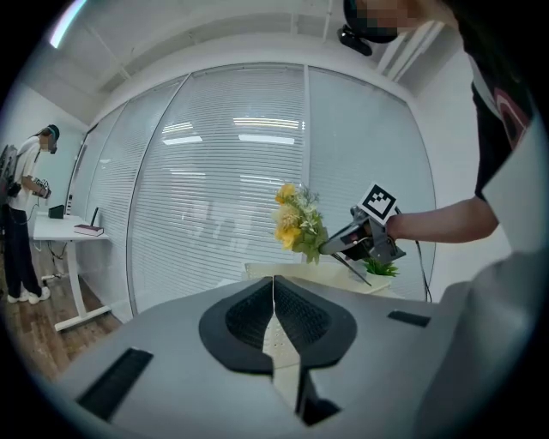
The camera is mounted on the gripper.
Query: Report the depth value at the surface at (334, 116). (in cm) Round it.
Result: around 65 centimetres
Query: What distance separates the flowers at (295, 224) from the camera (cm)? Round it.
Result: around 26 centimetres
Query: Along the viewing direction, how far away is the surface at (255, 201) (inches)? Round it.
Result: around 23 inches
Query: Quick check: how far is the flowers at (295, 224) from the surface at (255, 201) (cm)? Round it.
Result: around 37 centimetres
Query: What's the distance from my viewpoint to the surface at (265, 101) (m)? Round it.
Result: around 0.66 metres
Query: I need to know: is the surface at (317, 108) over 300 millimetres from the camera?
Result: yes
